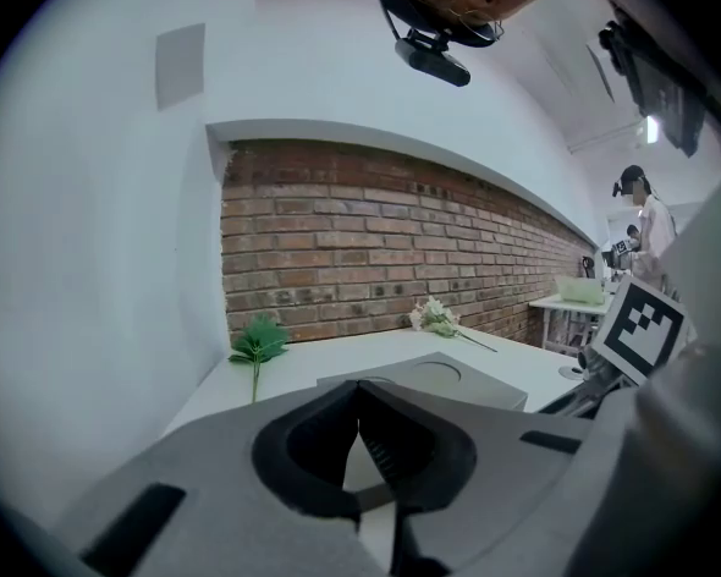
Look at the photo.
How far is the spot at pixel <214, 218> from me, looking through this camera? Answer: 44.5 centimeters
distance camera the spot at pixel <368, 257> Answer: 62.9 centimeters
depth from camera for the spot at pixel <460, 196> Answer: 76.6 centimeters
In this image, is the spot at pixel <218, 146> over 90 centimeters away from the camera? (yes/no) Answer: no
